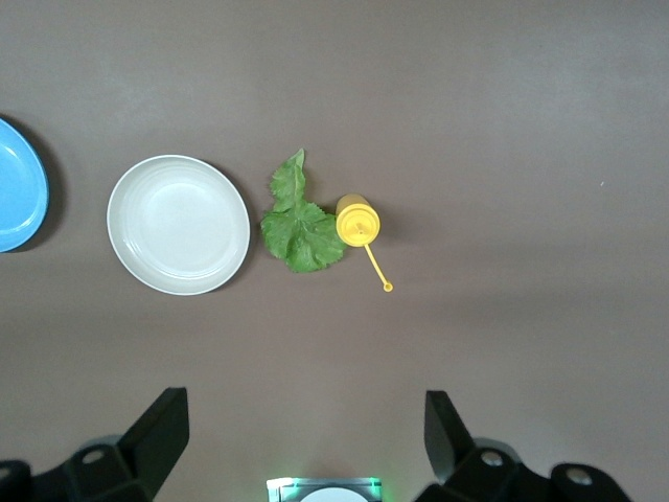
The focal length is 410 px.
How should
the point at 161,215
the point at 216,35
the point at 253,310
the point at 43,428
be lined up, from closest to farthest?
the point at 216,35 → the point at 161,215 → the point at 253,310 → the point at 43,428

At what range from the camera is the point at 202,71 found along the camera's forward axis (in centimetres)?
53.4

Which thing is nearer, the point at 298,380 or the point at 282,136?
the point at 282,136

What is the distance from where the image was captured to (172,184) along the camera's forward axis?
1.850ft

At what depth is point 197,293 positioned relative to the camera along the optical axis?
584 millimetres

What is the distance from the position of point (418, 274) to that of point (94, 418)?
0.578m

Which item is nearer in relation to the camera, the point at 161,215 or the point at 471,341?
the point at 161,215

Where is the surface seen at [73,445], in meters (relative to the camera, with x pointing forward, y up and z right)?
(0.674, -0.323, -0.443)

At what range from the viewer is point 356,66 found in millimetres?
531

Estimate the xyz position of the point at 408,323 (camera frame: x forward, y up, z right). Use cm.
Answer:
(61.8, -10.8, 10.8)

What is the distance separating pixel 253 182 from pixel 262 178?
0.048 feet

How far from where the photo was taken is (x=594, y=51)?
52.5cm

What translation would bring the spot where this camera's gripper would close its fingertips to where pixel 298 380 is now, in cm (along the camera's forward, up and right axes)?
(47.9, -14.3, -5.1)

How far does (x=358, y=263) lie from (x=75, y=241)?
1.367 ft

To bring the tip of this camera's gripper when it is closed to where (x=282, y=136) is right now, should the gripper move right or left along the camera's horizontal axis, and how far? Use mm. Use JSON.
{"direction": "left", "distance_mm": 64}

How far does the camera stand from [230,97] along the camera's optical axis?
542 mm

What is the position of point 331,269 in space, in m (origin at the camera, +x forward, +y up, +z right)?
(0.599, -0.024, -0.008)

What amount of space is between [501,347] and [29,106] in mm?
762

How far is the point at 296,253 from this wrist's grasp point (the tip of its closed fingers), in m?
0.417

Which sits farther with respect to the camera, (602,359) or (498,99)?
(602,359)

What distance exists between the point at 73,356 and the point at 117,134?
35.6cm

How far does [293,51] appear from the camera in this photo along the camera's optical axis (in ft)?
1.731

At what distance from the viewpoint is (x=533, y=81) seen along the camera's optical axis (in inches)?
21.01

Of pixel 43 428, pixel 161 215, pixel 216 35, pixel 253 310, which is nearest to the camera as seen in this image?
pixel 216 35

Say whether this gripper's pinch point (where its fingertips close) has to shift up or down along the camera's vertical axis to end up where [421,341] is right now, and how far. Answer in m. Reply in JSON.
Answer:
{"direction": "down", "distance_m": 0.077}

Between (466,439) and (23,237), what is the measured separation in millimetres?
665

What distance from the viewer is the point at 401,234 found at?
58.5 cm
